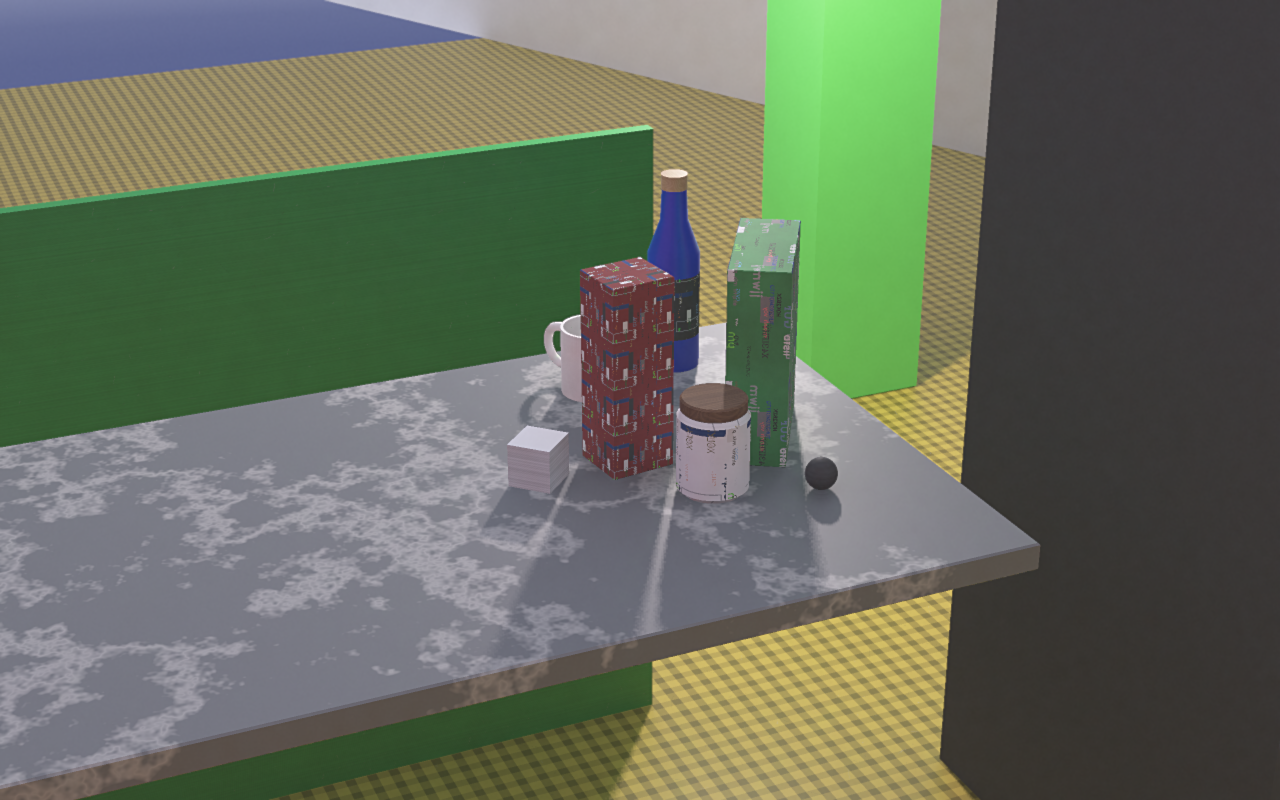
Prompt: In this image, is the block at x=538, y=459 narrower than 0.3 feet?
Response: Yes

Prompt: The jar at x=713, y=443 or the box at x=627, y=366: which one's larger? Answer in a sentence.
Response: Out of the jar at x=713, y=443 and the box at x=627, y=366, the one that is bigger in person is the box.

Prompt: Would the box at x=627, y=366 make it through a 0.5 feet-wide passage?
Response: Yes

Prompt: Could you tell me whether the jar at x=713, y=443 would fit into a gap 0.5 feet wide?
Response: Yes

